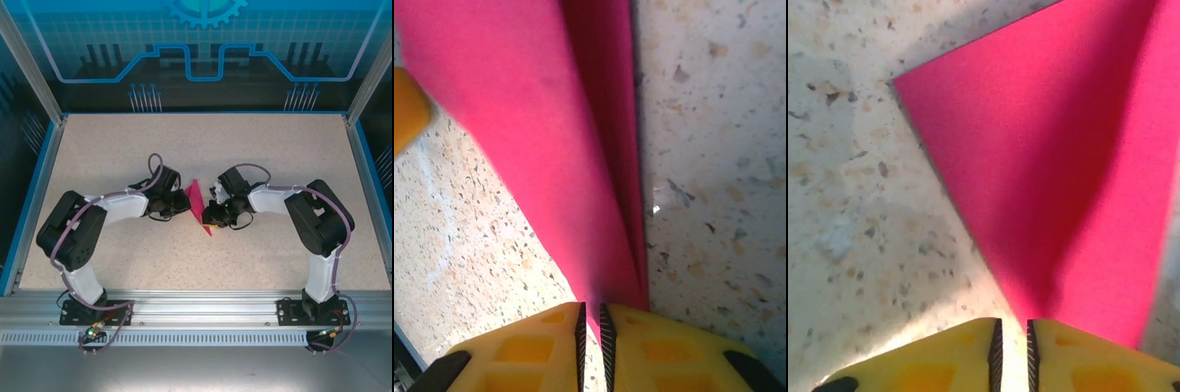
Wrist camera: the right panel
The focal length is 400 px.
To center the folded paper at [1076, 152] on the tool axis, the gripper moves 1.6 cm to the right and 3.3 cm up.
